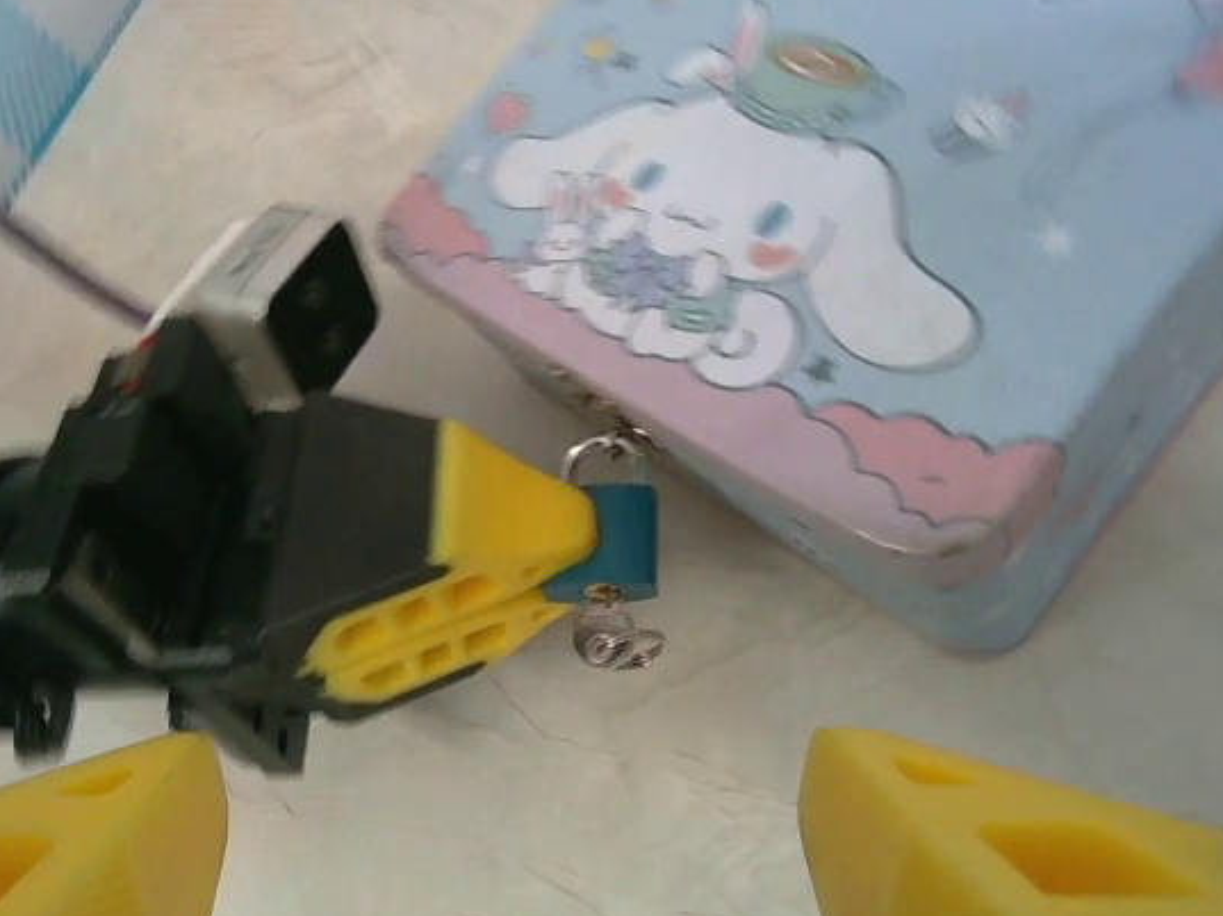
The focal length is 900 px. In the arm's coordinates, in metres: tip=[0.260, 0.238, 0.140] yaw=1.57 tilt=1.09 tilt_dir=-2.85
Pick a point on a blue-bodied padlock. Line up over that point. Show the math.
Blue-bodied padlock: pixel (627, 534)
Going straight down, the gripper lands at: (701, 847)
Offset right in the picture ≈ -0.014 m
Offset up in the picture ≈ 0.065 m
Picture right, in the arm's axes = (cos(yaw), sin(yaw)) = (cos(1.57), sin(1.57)) = (0.001, 1.000)
Picture up, in the arm's axes = (-sin(yaw), cos(yaw)) = (-1.000, 0.001)
Move = offset right · picture right + offset up · picture up = -0.014 · (0.001, 1.000) + 0.065 · (-1.000, 0.001) = (-0.065, -0.014) m
Goal = tip + move = (0.260, 0.238) + (-0.065, -0.014) = (0.195, 0.224) m
Length of the move = √((-0.065)² + (-0.014)²) = 0.066 m
Already lined up (within 0.02 m)? 0.066 ≥ 0.02, so no
